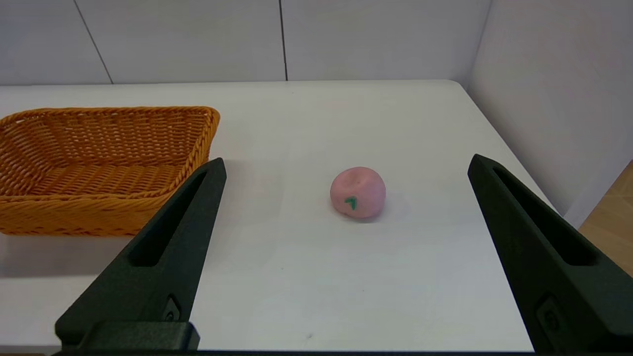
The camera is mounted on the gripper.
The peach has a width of 6.3 cm.
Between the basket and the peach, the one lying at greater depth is the basket.
